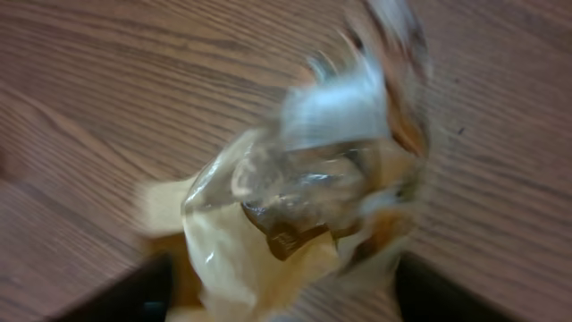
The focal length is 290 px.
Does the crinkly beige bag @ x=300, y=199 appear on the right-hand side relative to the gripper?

yes

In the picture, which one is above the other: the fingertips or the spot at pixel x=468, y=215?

The spot at pixel x=468, y=215 appears above the fingertips in the picture.

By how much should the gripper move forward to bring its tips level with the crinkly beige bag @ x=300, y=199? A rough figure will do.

That'd be 0.10 metres.

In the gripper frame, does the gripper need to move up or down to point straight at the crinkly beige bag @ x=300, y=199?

You'd move down.

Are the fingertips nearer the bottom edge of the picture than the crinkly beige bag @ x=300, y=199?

Yes.

